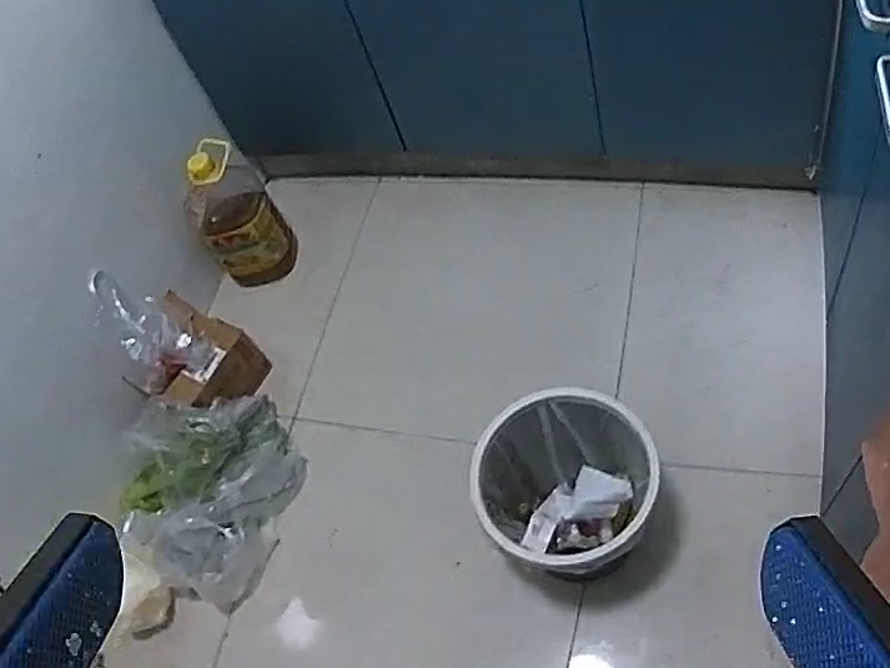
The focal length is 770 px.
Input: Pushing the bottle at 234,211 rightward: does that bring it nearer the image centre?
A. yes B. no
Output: A.
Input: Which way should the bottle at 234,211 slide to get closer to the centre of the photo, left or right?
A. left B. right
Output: B.
